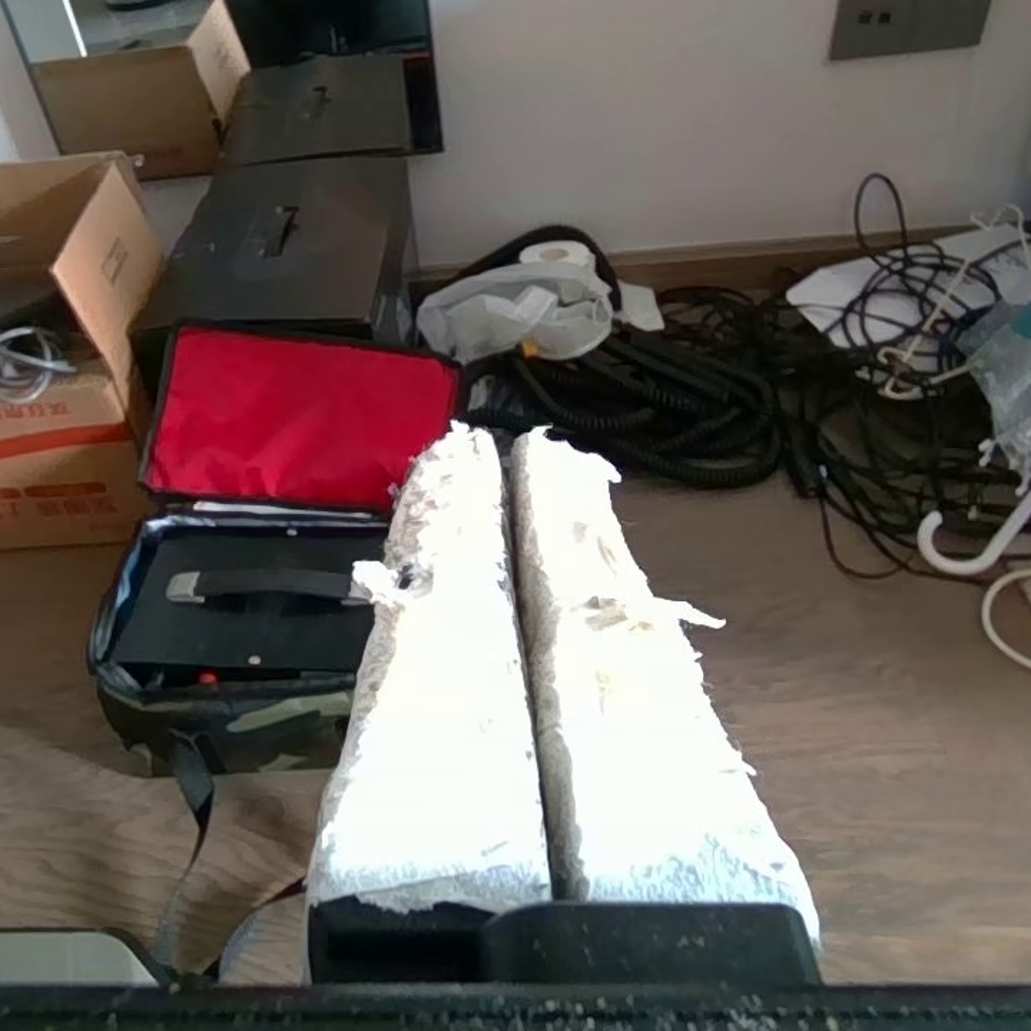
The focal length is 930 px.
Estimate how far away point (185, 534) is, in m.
0.878
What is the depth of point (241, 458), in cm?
89.4
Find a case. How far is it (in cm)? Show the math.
Location: (295, 420)
Edges: (208, 770), (323, 337)
Apparent span = sqrt((323 - 208)**2 + (770 - 337)**2) = 448 px
True span ~ 42.0 cm
Distance from the camera = focal length * true span / apparent span = 930 * 42.0 / 448 = 87.2 cm
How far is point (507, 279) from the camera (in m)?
1.169
